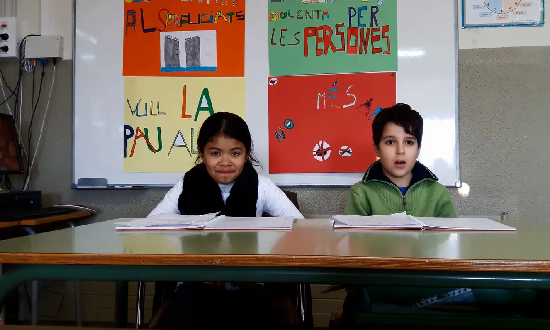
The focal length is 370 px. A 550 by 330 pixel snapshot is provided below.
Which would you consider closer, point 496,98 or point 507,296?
point 507,296

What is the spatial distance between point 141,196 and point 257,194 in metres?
0.92

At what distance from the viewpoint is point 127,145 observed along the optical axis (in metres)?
2.13

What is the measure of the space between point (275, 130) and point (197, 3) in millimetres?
851

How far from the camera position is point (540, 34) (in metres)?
1.93

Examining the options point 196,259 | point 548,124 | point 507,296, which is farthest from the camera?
point 548,124

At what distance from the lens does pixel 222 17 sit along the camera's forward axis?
82.0 inches

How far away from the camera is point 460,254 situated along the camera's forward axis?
2.06 feet

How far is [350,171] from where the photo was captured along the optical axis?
2002mm

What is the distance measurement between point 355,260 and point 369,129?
58.0 inches

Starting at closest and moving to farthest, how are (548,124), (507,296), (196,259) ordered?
(196,259) → (507,296) → (548,124)

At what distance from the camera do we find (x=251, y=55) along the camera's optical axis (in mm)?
2068

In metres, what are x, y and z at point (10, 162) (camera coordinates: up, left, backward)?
(0.02, 1.45, -2.03)

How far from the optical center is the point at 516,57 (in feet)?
6.35

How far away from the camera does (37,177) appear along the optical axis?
2.21m

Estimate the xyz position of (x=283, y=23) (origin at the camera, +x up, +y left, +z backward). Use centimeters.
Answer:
(78, -5, -205)

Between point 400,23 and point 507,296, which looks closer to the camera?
point 507,296

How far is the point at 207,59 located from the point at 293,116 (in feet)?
1.92

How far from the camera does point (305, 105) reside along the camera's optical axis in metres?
2.02

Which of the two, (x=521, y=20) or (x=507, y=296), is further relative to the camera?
(x=521, y=20)

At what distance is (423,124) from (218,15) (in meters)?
1.26

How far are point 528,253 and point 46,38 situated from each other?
2.49m

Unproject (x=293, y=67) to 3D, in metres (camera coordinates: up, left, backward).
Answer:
(0.53, -0.10, -2.04)
